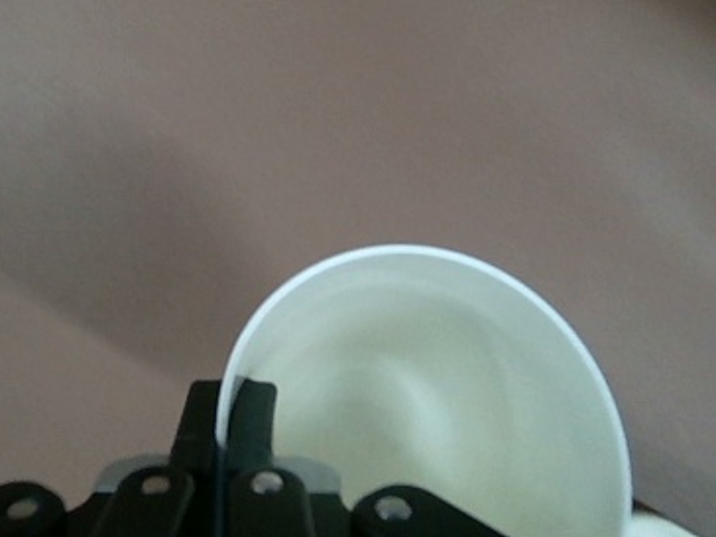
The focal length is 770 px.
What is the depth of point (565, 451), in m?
0.154
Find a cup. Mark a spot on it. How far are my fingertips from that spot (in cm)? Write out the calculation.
Where the fingertips would meet: pixel (229, 454), depth ~ 16.4 cm
Cup: pixel (421, 372), depth ~ 18.8 cm
Ahead = object depth - fingertip depth = 18.8 - 16.4 = 2.4 cm
Right of the fingertips ~ 4.6 cm
Down from the fingertips ~ -1.1 cm
Distance = sqrt(ahead**2 + right**2 + down**2) = sqrt(2.4**2 + 4.6**2 + (-1.1)**2) = 5.3 cm
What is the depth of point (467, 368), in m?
0.178
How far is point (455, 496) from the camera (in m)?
0.179
